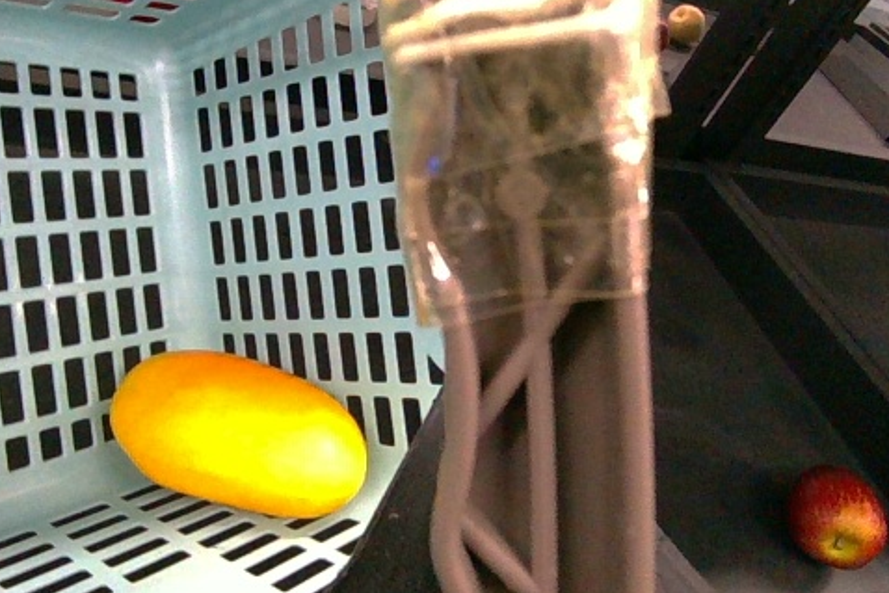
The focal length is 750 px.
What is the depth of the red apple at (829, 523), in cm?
70.1
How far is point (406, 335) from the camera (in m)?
0.302
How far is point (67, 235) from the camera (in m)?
0.326
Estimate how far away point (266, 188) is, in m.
0.328
